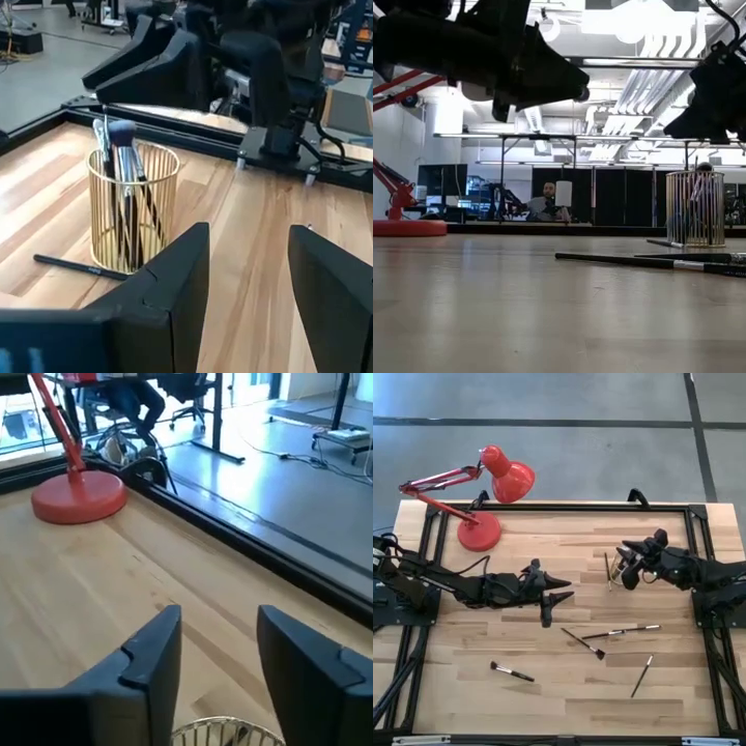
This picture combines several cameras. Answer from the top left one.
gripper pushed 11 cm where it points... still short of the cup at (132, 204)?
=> yes
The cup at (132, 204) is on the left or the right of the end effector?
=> left
